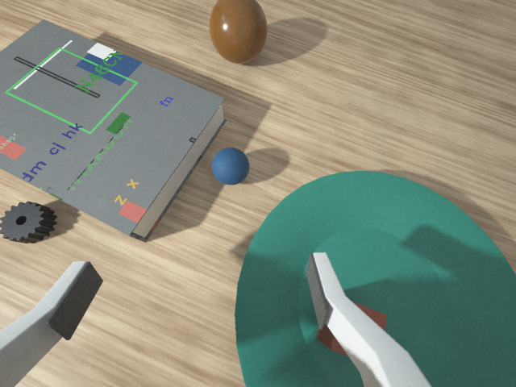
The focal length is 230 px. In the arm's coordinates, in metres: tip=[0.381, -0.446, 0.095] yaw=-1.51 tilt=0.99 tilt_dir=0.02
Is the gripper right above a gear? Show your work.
Gear: pixel (27, 222)
Where the gripper would land if lowered straight down: (215, 271)
Gap right in the picture ≈ -0.120 m
Gap up in the picture ≈ 0.032 m
Picture right, in the arm's axes = (cos(yaw), sin(yaw)) = (cos(-1.51), sin(-1.51)) = (0.061, -0.998)
Picture up, in the arm's axes = (-sin(yaw), cos(yaw)) = (0.998, 0.061)
Move = gap right × picture right + gap up × picture up = -0.120 × (0.061, -0.998) + 0.032 × (0.998, 0.061) = (0.025, 0.122) m
New position = tip + move = (0.381, -0.446) + (0.025, 0.122) = (0.406, -0.324) m
Distance to move = √(0.025² + 0.122²) = 0.125 m
Lined up (within 0.02 m)? 0.125 ≥ 0.02, so no
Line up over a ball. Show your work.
Ball: pixel (230, 166)
Where the gripper would land if lowered straight down: (215, 271)
Gap right in the picture ≈ 0.011 m
Gap up in the picture ≈ 0.066 m
Picture right, in the arm's axes = (cos(yaw), sin(yaw)) = (cos(-1.51), sin(-1.51)) = (0.061, -0.998)
Picture up, in the arm's axes = (-sin(yaw), cos(yaw)) = (0.998, 0.061)
Move = gap right × picture right + gap up × picture up = 0.011 × (0.061, -0.998) + 0.066 × (0.998, 0.061) = (0.067, -0.007) m
New position = tip + move = (0.381, -0.446) + (0.067, -0.007) = (0.448, -0.453) m
Distance to move = √(0.067² + (-0.007)²) = 0.067 m
Lined up to begin with (within 0.02 m)? 0.067 ≥ 0.02, so no
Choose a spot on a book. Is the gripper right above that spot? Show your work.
Book: pixel (101, 126)
Where the gripper would land if lowered straight down: (215, 271)
Gap right in the picture ≈ -0.079 m
Gap up in the picture ≈ 0.097 m
Picture right, in the arm's axes = (cos(yaw), sin(yaw)) = (cos(-1.51), sin(-1.51)) = (0.061, -0.998)
Picture up, in the arm's axes = (-sin(yaw), cos(yaw)) = (0.998, 0.061)
Move = gap right × picture right + gap up × picture up = -0.079 × (0.061, -0.998) + 0.097 × (0.998, 0.061) = (0.092, 0.085) m
New position = tip + move = (0.381, -0.446) + (0.092, 0.085) = (0.473, -0.361) m
Distance to move = √(0.092² + 0.085²) = 0.125 m
Lined up (within 0.02 m)? 0.125 ≥ 0.02, so no
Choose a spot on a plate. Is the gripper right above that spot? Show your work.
Plate: pixel (383, 270)
Where the gripper would land if lowered straight down: (215, 271)
Gap right in the picture ≈ 0.118 m
Gap up in the picture ≈ -0.003 m
Picture right, in the arm's axes = (cos(yaw), sin(yaw)) = (cos(-1.51), sin(-1.51)) = (0.061, -0.998)
Picture up, in the arm's axes = (-sin(yaw), cos(yaw)) = (0.998, 0.061)
Move = gap right × picture right + gap up × picture up = 0.118 × (0.061, -0.998) + (-0.003) × (0.998, 0.061) = (0.004, -0.118) m
New position = tip + move = (0.381, -0.446) + (0.004, -0.118) = (0.385, -0.564) m
Distance to move = √(0.004² + (-0.118)²) = 0.118 m
Lined up (within 0.02 m)? 0.118 ≥ 0.02, so no
